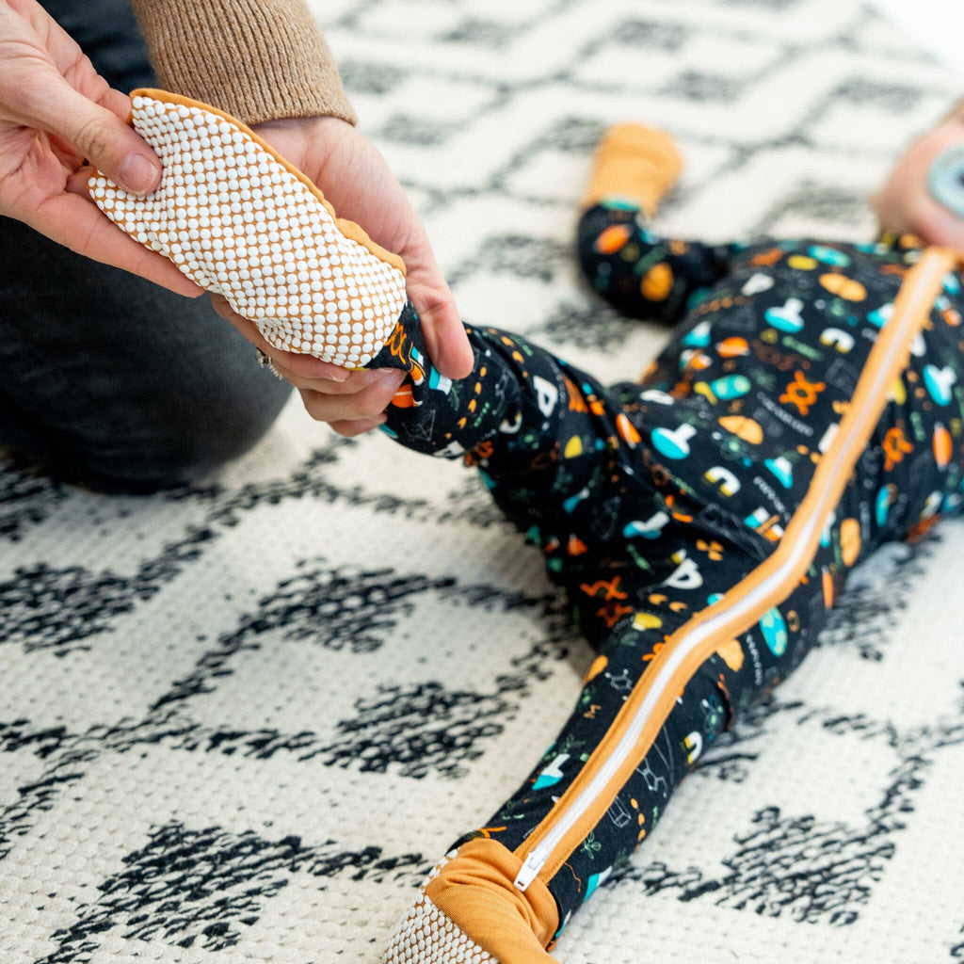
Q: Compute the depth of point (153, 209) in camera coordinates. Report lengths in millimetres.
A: 570 millimeters.
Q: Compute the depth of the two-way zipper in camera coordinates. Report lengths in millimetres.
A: 697 millimeters.
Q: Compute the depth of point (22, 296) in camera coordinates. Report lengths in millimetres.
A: 724 millimeters.
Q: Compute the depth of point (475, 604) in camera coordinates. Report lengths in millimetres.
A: 773 millimeters.
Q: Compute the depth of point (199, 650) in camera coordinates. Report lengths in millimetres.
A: 734 millimeters.
